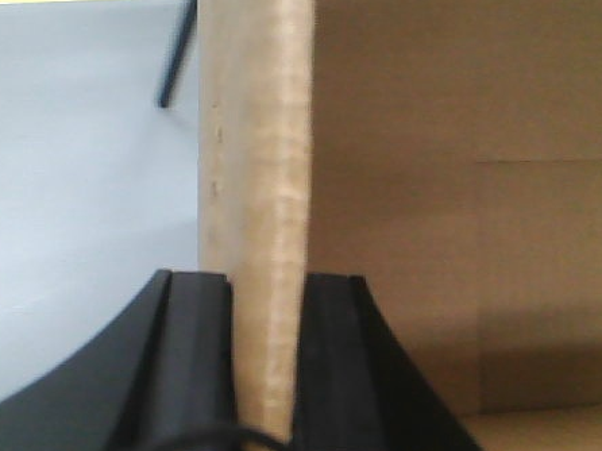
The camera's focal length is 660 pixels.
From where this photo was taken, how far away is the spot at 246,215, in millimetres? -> The depth is 104 mm.
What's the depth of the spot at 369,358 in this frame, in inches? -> About 3.7 in from the camera.
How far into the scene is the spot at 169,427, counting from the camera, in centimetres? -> Its depth is about 8.2 cm.
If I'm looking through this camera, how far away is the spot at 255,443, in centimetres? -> Estimated at 8.7 cm.
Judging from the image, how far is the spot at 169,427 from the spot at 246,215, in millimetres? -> About 35 mm apart.
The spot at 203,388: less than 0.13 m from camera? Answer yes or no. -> Yes
